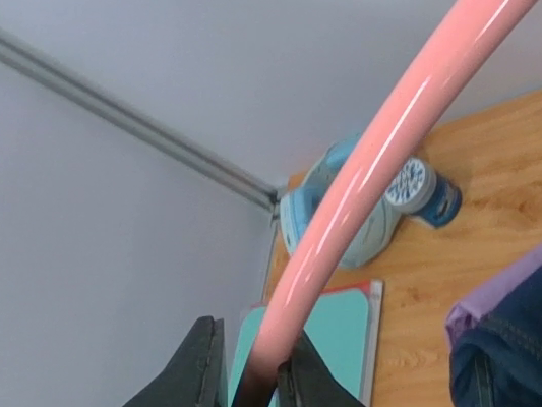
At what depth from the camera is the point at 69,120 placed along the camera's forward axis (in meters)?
0.950

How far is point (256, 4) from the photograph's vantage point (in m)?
0.756

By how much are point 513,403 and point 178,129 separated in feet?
2.273

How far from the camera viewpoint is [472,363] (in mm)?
483

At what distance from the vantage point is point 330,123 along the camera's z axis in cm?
94.0

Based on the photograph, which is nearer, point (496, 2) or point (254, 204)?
point (496, 2)

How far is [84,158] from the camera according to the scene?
95.5 centimetres

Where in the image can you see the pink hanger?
[407, 108]

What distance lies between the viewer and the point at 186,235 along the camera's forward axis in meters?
1.040

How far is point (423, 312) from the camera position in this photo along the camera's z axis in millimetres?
773

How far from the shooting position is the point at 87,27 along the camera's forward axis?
0.843m

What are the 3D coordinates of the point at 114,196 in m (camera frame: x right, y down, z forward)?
(-0.232, -0.008, 0.971)

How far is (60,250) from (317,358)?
2.766 feet

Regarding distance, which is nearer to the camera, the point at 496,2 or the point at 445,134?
the point at 496,2

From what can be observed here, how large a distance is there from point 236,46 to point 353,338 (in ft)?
1.278

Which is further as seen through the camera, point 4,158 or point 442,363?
point 4,158

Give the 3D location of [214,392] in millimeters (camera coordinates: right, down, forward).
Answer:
(-9, 30, 100)

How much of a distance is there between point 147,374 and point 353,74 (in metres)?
0.509
